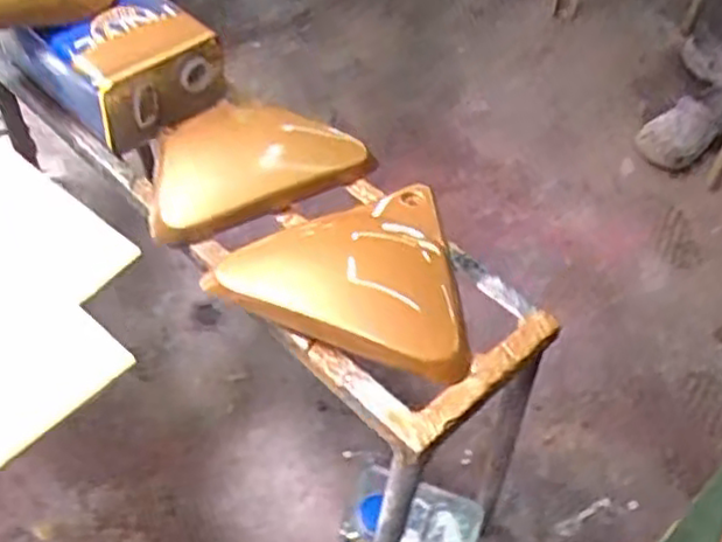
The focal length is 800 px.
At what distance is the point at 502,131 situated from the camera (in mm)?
1781

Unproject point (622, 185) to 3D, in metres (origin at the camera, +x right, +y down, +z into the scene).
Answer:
(0.529, -0.175, 1.692)

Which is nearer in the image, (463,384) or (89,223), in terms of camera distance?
(89,223)

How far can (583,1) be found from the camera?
84.71 inches

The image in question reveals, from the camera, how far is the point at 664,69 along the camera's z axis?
195.9 cm

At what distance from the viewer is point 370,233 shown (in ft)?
2.851

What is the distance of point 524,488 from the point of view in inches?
50.46

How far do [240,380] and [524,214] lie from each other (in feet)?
2.189

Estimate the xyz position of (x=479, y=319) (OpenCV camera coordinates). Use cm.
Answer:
(20.0, 8.2, 138.4)

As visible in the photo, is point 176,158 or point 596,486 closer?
point 176,158

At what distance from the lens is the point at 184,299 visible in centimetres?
148.6

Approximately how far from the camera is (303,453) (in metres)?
1.293

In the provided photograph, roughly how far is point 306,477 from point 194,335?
12.29 inches

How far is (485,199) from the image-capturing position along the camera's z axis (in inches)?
65.16

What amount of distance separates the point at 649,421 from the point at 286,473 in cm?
60.8

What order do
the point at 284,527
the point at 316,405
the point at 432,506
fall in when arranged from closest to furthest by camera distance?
the point at 432,506 < the point at 284,527 < the point at 316,405

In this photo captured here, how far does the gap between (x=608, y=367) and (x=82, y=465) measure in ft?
2.958

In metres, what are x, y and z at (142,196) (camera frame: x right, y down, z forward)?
(-0.237, -0.081, 0.859)

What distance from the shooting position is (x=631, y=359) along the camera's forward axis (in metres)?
1.454

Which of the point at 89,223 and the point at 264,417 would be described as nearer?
the point at 89,223

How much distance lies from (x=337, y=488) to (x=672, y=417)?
574mm

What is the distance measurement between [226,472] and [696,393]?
0.799 m

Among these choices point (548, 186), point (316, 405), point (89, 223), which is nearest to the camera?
point (89, 223)
